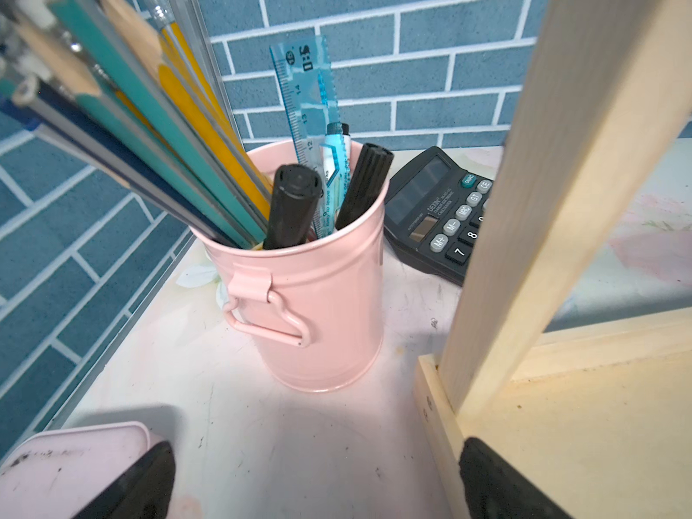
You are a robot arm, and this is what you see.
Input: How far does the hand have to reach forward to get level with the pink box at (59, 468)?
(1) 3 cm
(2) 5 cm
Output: 1
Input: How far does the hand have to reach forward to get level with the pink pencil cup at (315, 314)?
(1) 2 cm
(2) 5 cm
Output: 2
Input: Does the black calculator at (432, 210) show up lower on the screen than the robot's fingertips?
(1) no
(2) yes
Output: 1
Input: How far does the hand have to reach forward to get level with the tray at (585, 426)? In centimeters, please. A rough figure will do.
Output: 4 cm
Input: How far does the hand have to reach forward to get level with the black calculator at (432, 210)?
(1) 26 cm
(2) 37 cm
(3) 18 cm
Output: 3
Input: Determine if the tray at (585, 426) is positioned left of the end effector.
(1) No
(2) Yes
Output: 1
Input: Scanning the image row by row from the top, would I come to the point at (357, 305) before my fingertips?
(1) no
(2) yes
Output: 2
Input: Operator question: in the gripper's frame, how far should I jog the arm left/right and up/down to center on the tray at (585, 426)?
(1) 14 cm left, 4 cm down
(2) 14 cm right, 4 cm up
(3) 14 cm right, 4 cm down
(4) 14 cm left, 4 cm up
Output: 3
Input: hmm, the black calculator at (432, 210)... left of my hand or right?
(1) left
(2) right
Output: 2
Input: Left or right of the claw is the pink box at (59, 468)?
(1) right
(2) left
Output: 2
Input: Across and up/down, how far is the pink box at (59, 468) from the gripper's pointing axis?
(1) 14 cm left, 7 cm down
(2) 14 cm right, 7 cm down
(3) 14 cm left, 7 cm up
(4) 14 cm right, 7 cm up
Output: 1
